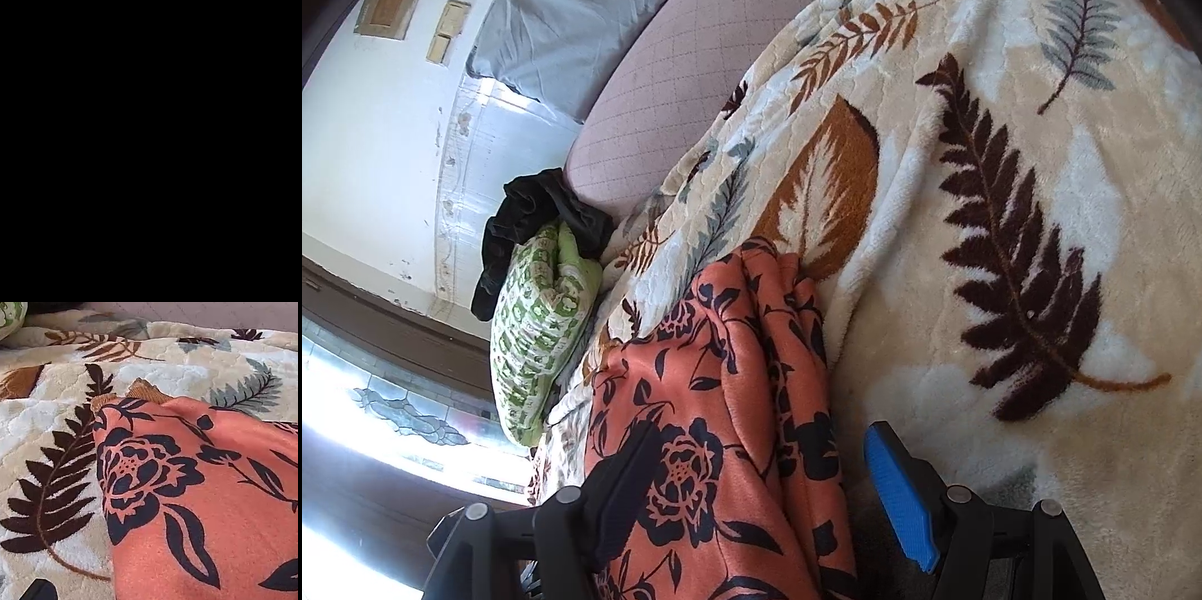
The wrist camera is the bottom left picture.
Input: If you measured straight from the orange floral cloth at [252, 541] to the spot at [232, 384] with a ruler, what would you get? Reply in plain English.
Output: I'd say 25.9 cm.
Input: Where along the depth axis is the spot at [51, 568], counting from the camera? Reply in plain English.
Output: Approximately 15.2 cm.
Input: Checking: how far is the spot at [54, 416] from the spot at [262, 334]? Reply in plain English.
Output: The distance is about 39.2 cm.
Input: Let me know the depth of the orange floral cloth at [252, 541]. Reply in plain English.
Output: Maybe 10.8 cm.
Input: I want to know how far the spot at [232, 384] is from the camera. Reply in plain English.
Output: The depth is 33.2 cm.
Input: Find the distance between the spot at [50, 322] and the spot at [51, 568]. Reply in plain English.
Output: 38.0 cm or so.
